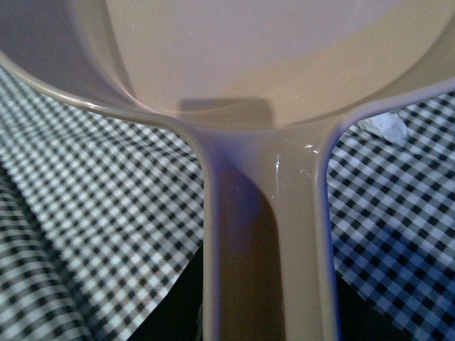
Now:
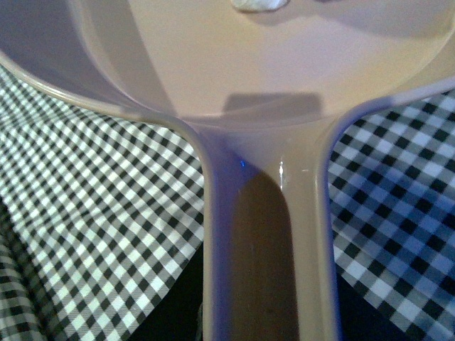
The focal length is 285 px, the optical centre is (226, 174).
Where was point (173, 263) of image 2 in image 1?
hidden
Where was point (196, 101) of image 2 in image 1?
hidden
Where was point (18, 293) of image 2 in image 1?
[64, 296]
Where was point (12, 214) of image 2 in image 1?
[42, 222]
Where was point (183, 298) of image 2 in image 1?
on the gripper
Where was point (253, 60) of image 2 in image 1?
hidden
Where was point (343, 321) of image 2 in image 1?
on the gripper
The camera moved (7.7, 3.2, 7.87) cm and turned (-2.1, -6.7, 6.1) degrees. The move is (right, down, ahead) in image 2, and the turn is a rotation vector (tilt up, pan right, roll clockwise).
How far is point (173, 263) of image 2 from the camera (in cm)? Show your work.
Match in image 1: hidden, so can't triangulate
Depth by eye ≈ 27.4 cm
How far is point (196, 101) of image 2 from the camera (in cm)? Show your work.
Match in image 1: hidden, so can't triangulate
Depth by eye ≈ 14.7 cm
